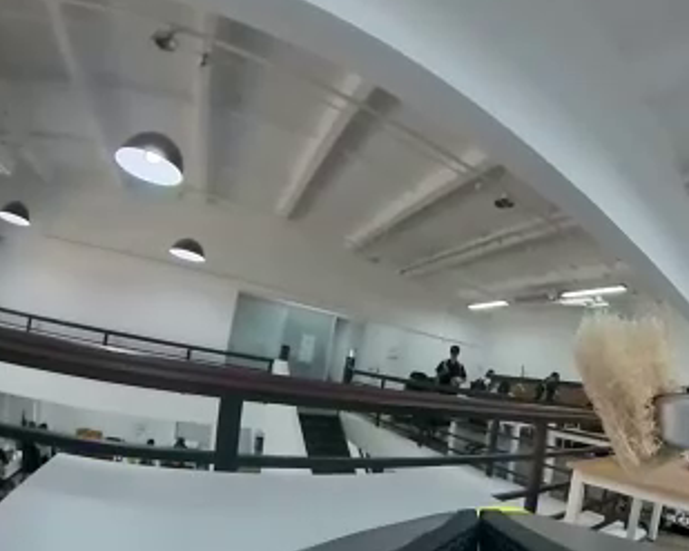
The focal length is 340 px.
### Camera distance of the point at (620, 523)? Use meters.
1.481 m

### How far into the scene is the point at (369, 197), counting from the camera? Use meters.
5.592 m

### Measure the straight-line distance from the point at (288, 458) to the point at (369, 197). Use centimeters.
503.0 cm

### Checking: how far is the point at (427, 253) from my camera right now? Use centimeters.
668.2 cm

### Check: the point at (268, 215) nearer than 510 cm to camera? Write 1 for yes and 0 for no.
0

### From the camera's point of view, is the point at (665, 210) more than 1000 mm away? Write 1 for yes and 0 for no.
1

